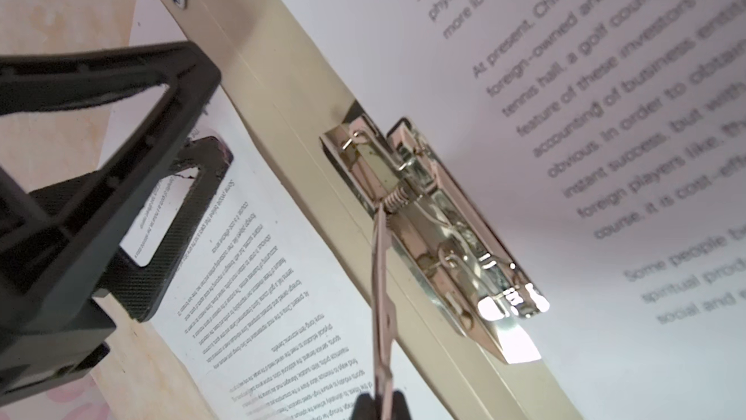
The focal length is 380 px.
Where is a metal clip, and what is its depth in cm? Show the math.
Location: (473, 280)
Opposite edges: (348, 114), (535, 360)
Size in the image = sqrt((535 - 348)^2 + (360 - 114)^2) = 309 px
Actual size: about 10.2 cm
Depth = focal length * actual size / size in the image = 380 * 10.2 / 309 = 12.5 cm
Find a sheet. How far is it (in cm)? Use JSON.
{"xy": [638, 35], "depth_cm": 8.6}
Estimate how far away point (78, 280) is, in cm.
8.8
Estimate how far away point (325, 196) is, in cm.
15.5
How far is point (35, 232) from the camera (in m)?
0.085
